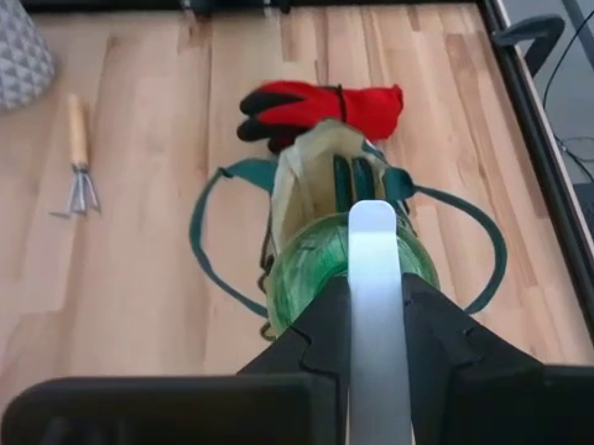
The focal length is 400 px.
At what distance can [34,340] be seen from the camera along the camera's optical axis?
0.41 m

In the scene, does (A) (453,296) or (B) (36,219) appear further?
(B) (36,219)

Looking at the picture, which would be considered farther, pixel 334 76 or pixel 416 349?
pixel 334 76

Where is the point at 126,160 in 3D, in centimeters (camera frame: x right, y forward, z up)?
(-19.5, 48.4, 7.2)

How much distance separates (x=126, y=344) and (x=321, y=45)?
1.439ft

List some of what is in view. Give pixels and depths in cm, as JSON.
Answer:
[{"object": "bottle", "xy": [307, 268], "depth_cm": 13.7}]

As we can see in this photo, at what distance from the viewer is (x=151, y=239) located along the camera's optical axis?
1.452 feet

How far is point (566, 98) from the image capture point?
5.150 feet

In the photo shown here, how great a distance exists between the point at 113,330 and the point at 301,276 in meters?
0.34

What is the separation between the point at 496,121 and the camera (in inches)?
19.42

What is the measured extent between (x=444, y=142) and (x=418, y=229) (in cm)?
12.4

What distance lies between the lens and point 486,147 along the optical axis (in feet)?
1.57

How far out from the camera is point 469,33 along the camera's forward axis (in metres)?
0.56

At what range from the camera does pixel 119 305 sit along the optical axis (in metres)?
0.41

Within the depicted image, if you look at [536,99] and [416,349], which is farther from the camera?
[536,99]

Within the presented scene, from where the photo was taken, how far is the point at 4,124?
0.51m

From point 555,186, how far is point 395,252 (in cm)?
44.1

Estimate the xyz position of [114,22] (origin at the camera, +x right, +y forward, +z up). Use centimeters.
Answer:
(-24.9, 57.4, 27.5)
